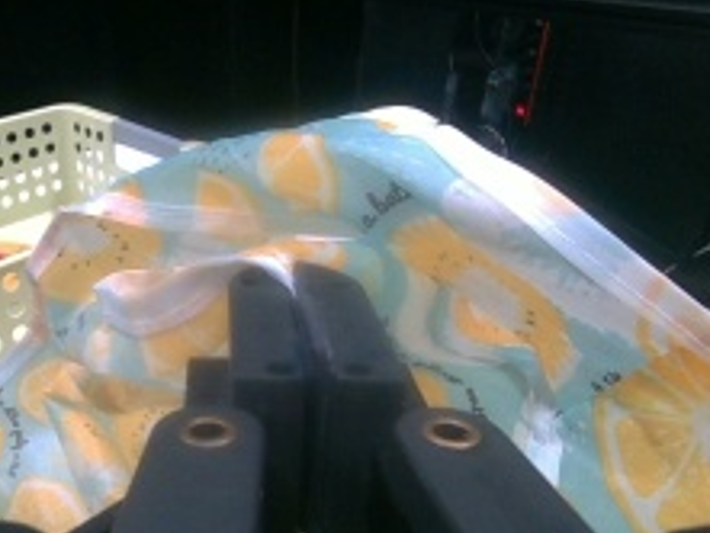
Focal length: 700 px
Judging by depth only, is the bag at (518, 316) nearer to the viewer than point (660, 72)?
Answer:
Yes
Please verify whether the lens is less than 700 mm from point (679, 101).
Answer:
No
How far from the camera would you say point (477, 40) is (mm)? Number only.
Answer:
1957
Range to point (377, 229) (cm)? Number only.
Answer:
14.5
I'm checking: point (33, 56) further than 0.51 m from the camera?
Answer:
Yes
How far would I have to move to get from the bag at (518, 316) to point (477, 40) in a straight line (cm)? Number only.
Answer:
192.8
